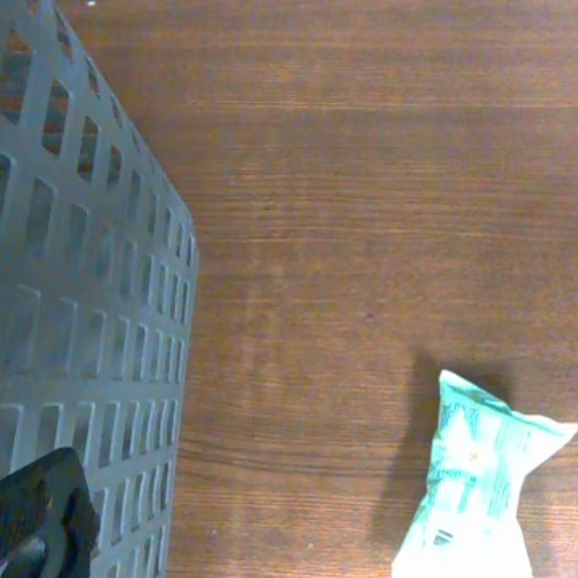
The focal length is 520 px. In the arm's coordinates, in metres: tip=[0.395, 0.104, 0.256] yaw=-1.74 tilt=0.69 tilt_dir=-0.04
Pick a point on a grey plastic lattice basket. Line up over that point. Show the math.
Grey plastic lattice basket: at (47, 345)
Going straight down, the gripper lands at: (385, 430)
Gap right in the image ≈ -0.108 m
Gap up in the image ≈ 0.032 m
Image right, in the arm's axes = (cos(yaw), sin(yaw)) = (cos(-1.74), sin(-1.74)) = (-0.168, -0.986)
Image up, in the arm's axes = (-sin(yaw), cos(yaw)) = (0.986, -0.168)
Move = gap right × image right + gap up × image up = -0.108 × (-0.168, -0.986) + 0.032 × (0.986, -0.168) = (0.050, 0.101) m
Target = tip + move = (0.395, 0.104) + (0.050, 0.101) = (0.445, 0.205) m
Length of the move = √(0.050² + 0.101²) = 0.113 m
Lined up before the move (within 0.02 m)? 0.113 ≥ 0.02, so no
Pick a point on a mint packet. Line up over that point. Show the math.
Mint packet: at (496, 442)
Going straight down, the gripper lands at: (385, 430)
Gap right in the image ≈ 0.067 m
Gap up in the image ≈ -0.005 m
Image right, in the arm's axes = (cos(yaw), sin(yaw)) = (cos(-1.74), sin(-1.74)) = (-0.168, -0.986)
Image up, in the arm's axes = (-sin(yaw), cos(yaw)) = (0.986, -0.168)
Move = gap right × image right + gap up × image up = 0.067 × (-0.168, -0.986) + (-0.005) × (0.986, -0.168) = (-0.016, -0.065) m
Target = tip + move = (0.395, 0.104) + (-0.016, -0.065) = (0.379, 0.039) m
Length of the move = √((-0.016)² + (-0.065)²) = 0.067 m
Lined up before the move (within 0.02 m)? 0.067 ≥ 0.02, so no
